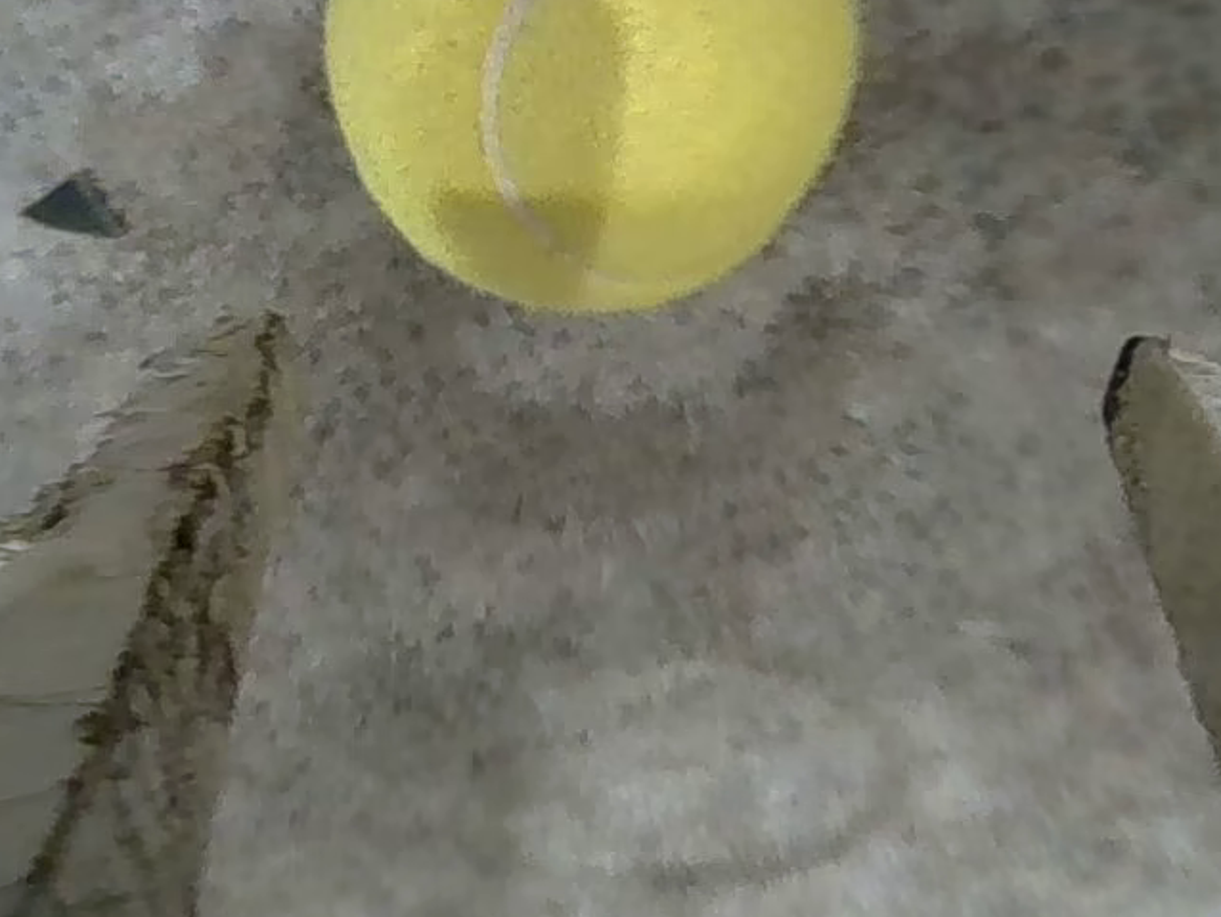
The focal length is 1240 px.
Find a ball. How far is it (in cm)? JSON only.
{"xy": [592, 35], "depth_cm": 13.2}
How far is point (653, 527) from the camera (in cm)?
23.2
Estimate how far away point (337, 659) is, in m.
0.254
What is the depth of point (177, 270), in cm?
21.2
